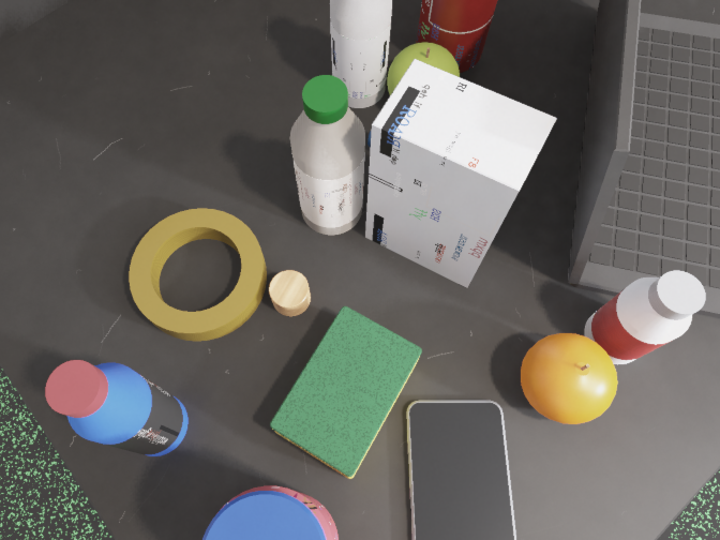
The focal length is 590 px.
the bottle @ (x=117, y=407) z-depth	0.341 m
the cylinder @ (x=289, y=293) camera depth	0.479 m
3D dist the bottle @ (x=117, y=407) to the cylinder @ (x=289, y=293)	0.173 m
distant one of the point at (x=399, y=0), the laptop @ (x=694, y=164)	the point at (x=399, y=0)
